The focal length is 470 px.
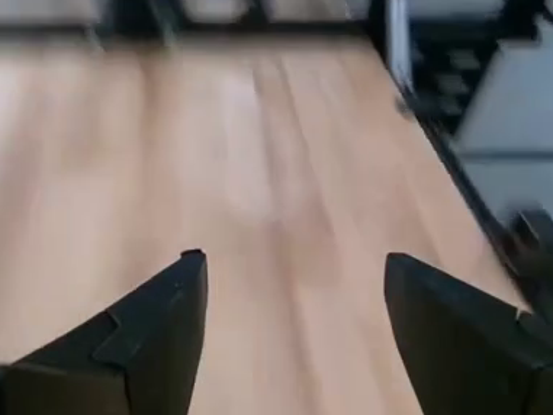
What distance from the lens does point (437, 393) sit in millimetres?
85

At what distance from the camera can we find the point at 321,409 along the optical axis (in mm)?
328

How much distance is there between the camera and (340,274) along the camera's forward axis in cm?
41.2

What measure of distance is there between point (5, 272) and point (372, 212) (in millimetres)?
337

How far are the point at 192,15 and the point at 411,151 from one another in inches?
15.54

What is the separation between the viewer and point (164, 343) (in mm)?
74

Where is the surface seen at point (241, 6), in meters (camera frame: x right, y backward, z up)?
(-0.056, -0.727, 0.316)

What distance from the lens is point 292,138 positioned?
54.5 cm

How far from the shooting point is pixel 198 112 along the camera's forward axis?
565 mm

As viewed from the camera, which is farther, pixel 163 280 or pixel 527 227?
pixel 527 227

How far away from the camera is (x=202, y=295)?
100 mm

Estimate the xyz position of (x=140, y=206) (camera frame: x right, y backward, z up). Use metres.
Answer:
(-0.132, -0.449, 0.001)

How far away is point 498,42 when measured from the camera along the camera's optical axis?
0.754 m

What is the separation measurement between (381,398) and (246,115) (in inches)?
13.98

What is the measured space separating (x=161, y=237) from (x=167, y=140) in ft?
0.474

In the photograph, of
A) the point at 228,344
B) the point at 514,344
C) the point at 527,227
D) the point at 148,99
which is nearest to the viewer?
the point at 514,344

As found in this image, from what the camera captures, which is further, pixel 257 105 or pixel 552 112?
pixel 552 112

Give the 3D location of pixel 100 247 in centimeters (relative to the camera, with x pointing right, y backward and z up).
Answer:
(-15.6, -41.1, -3.5)

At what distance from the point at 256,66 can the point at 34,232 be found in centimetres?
37.7

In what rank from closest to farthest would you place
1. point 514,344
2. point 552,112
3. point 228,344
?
point 514,344 < point 228,344 < point 552,112

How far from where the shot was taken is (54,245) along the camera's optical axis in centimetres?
40.8

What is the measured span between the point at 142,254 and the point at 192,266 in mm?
330
